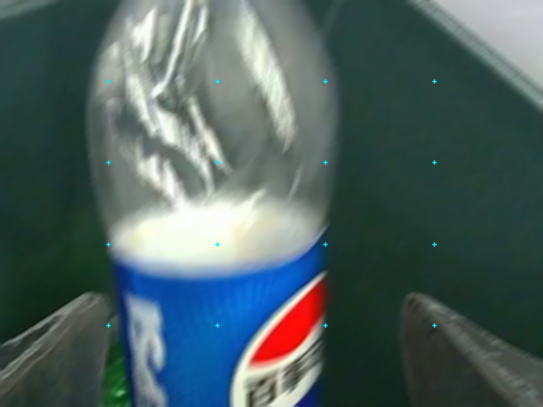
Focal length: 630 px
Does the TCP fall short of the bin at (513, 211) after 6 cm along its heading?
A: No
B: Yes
B: Yes
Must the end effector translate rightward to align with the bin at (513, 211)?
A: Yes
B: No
A: Yes
